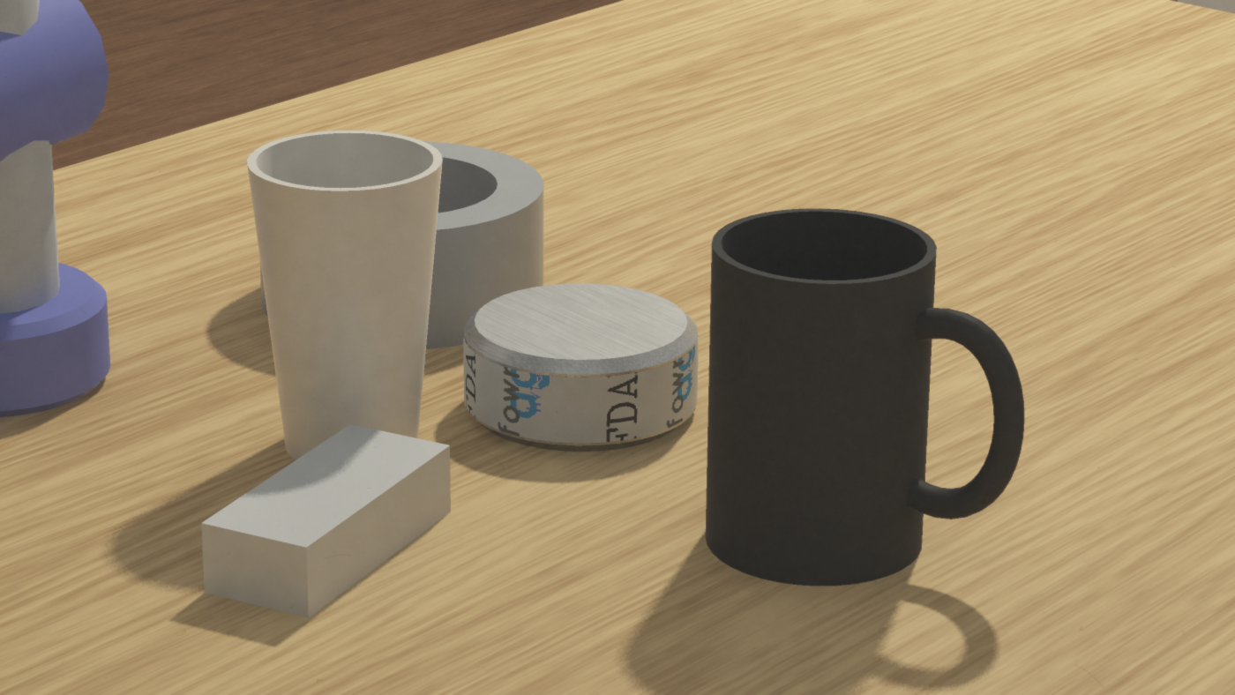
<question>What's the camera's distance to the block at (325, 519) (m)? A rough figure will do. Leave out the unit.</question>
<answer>1.00</answer>
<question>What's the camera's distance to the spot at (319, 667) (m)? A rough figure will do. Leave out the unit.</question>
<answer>0.96</answer>
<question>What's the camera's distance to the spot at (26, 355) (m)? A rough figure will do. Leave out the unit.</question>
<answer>1.13</answer>
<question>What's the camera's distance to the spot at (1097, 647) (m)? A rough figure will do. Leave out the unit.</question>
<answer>0.98</answer>
